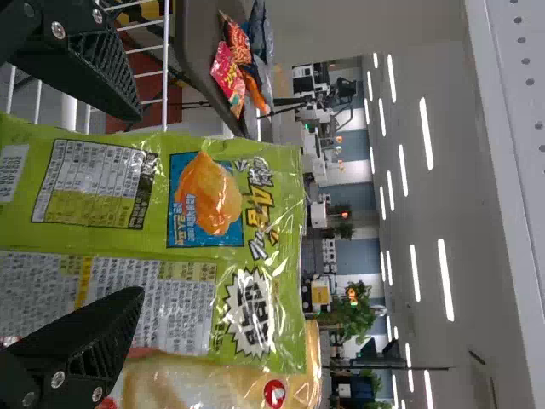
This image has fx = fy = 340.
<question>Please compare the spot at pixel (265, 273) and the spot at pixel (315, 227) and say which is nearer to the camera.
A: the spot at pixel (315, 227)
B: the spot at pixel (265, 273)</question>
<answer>B: the spot at pixel (265, 273)</answer>
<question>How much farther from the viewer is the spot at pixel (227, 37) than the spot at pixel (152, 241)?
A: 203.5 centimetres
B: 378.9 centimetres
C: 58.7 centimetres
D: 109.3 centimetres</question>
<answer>D: 109.3 centimetres</answer>
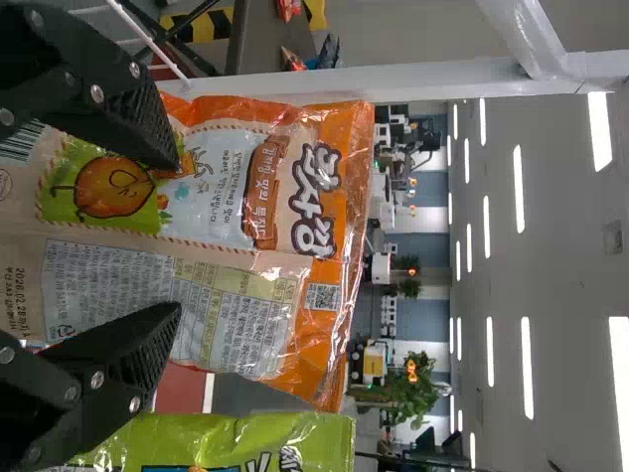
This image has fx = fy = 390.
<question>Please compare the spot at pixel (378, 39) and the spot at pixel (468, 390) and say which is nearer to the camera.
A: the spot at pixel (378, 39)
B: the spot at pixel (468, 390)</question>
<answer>A: the spot at pixel (378, 39)</answer>
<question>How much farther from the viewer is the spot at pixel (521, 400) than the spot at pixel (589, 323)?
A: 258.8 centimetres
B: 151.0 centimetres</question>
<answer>B: 151.0 centimetres</answer>
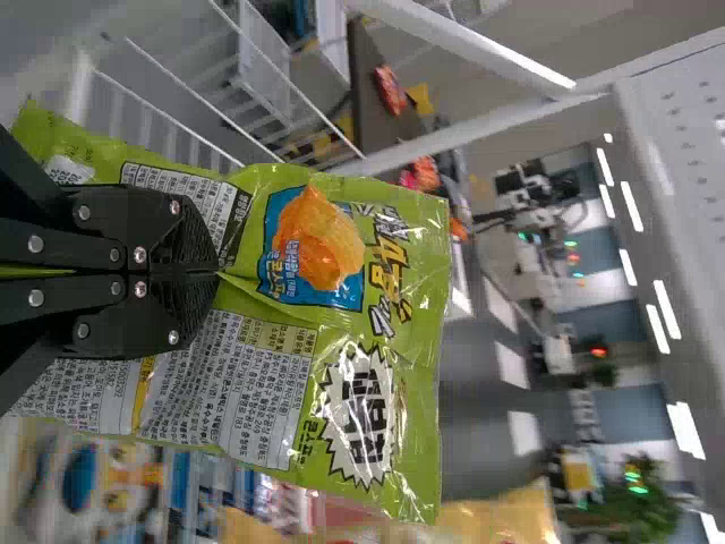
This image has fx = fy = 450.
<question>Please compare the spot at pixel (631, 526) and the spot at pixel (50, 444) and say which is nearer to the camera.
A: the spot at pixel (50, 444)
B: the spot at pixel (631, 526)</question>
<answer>A: the spot at pixel (50, 444)</answer>
